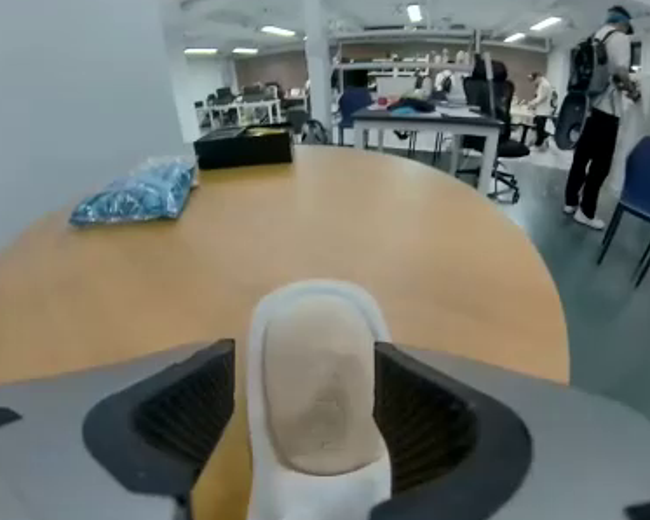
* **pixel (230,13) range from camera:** 112.1 inches
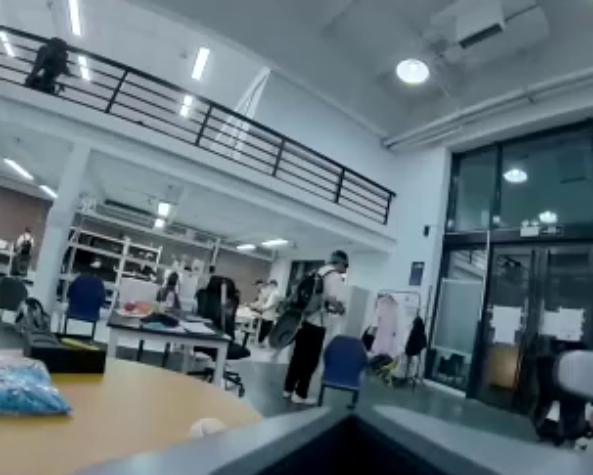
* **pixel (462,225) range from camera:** 174.8 inches
